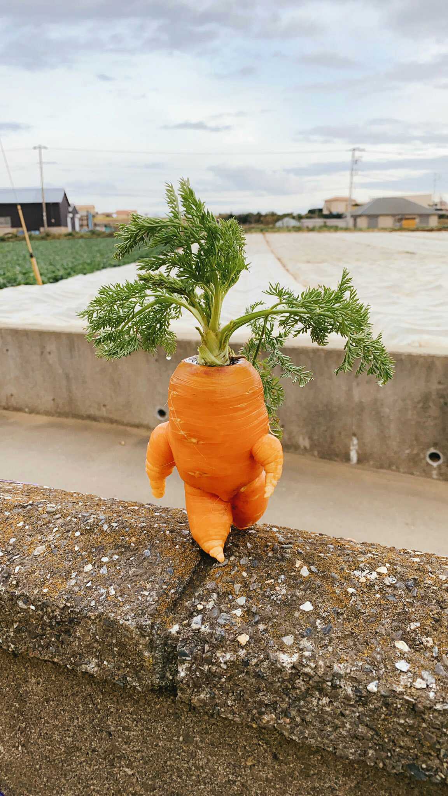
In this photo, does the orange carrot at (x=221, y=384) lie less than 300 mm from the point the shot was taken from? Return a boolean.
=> False
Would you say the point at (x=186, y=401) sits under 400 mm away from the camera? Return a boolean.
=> False
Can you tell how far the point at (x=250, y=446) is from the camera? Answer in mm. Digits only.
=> 523
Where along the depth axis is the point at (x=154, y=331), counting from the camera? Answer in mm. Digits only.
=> 540
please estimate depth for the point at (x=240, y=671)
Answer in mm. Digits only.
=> 480
